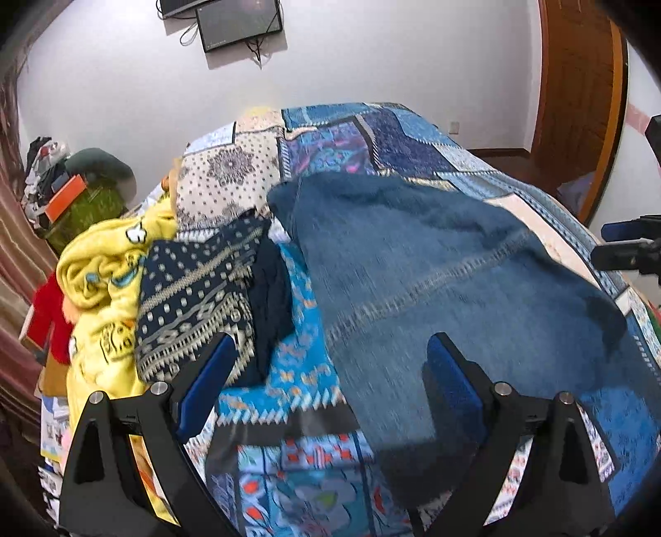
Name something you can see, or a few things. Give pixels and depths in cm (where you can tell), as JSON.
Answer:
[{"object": "wooden door", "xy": [578, 102]}, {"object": "wall screen", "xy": [239, 22]}, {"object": "orange box", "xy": [66, 199]}, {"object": "yellow garment", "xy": [108, 264]}, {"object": "patchwork bedspread", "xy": [372, 141], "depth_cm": 45.4}]

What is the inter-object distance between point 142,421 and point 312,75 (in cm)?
144.9

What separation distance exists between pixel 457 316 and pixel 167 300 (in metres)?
0.320

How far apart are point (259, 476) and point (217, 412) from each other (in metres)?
0.087

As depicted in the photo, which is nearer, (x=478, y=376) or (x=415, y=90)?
(x=478, y=376)

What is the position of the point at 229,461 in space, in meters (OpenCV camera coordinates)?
(-0.102, 0.194, 0.181)

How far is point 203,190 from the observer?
0.440 metres

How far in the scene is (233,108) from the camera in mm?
1078

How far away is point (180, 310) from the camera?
0.888 feet

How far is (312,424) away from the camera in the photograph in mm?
179

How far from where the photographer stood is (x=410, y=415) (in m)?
0.120

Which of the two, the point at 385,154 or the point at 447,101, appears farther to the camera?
the point at 447,101

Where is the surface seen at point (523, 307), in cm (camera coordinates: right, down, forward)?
(14.0, 3.0, 14.5)

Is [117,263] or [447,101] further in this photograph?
[447,101]

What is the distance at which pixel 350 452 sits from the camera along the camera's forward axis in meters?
0.153

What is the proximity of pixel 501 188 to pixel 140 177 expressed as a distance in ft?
5.667

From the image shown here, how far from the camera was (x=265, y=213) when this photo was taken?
0.463 metres

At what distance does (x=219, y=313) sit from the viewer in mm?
278
